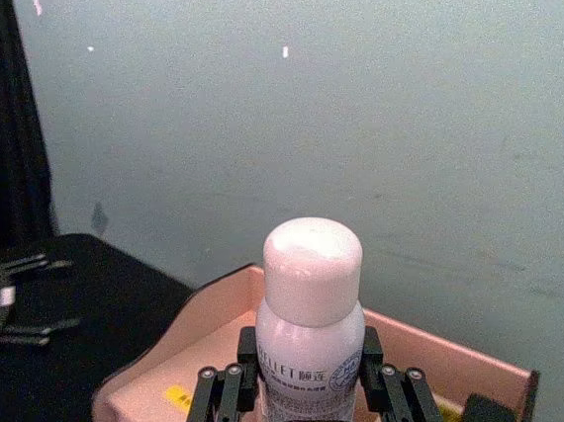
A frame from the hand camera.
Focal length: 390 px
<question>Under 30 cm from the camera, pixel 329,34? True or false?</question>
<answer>False.</answer>
